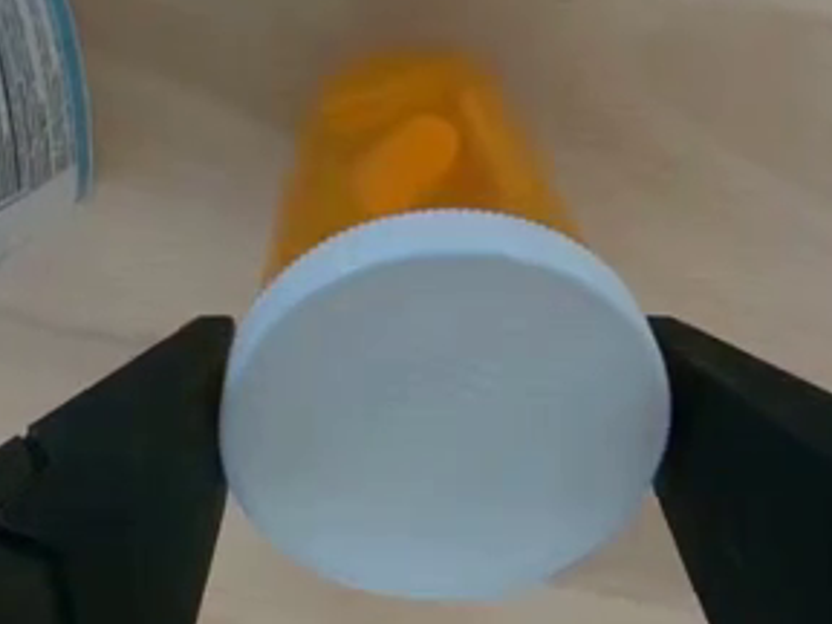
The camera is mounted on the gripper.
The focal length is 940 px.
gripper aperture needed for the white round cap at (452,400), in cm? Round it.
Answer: 4 cm
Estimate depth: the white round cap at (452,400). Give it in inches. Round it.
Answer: 3 in
